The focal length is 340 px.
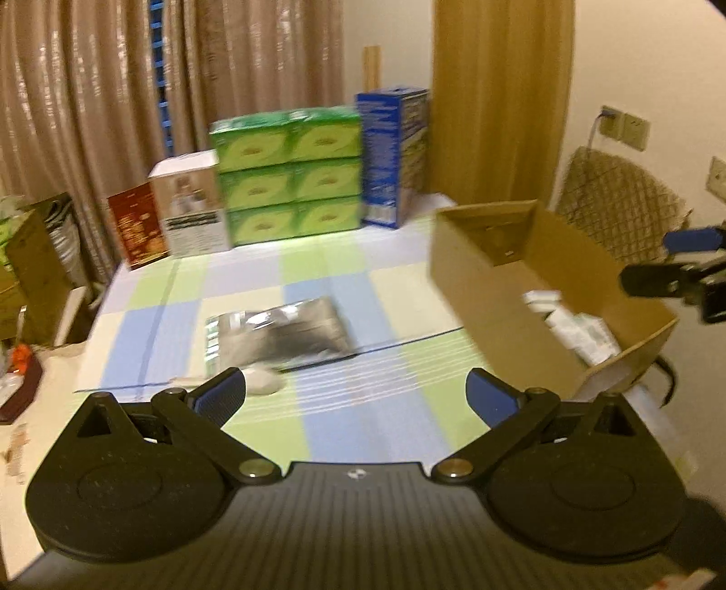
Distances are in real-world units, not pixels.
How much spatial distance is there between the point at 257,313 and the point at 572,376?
360mm

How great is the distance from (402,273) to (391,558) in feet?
1.82

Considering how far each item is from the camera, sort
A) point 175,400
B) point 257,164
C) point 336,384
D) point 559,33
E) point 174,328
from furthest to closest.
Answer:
point 559,33
point 257,164
point 174,328
point 336,384
point 175,400

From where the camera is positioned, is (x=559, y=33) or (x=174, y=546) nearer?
(x=174, y=546)

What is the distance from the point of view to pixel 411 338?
0.47m

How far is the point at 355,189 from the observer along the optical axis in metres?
0.64

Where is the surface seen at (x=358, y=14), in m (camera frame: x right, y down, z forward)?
(0.001, -1.031, 0.963)

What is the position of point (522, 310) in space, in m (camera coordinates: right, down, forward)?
(0.173, 0.022, 0.329)

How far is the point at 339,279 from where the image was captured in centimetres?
57.2

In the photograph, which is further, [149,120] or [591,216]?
[149,120]

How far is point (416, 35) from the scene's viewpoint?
674mm

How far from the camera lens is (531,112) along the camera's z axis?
2.599 feet

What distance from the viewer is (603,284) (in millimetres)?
416

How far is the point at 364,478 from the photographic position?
5.8cm

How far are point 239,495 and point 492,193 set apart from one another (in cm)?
102.0

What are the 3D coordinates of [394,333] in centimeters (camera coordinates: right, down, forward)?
(5.1, 6.2, 47.4)

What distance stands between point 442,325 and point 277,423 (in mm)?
270

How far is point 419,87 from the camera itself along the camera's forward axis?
0.69 m

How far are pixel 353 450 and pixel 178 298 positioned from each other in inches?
15.51

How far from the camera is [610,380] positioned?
0.919ft

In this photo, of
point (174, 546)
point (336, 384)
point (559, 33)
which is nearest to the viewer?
point (174, 546)

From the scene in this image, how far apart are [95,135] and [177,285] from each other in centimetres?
117.7

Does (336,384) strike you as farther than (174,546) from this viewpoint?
Yes
